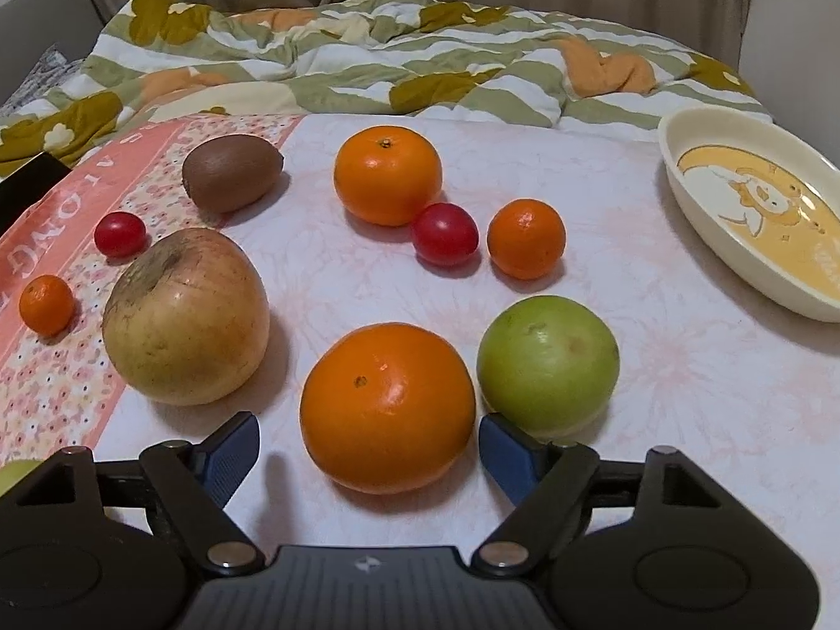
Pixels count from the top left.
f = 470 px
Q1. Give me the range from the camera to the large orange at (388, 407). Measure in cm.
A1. It's about 13.5 centimetres away.

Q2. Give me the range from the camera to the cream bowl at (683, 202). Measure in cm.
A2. It's about 20.6 centimetres away.

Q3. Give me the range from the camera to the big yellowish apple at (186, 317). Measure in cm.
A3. It's about 15.4 centimetres away.

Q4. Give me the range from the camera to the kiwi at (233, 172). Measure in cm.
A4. It's about 25.4 centimetres away.

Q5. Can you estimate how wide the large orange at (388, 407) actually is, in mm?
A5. Just about 57 millimetres.

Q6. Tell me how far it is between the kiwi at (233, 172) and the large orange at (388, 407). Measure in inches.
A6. Around 7.2 inches, point to point.

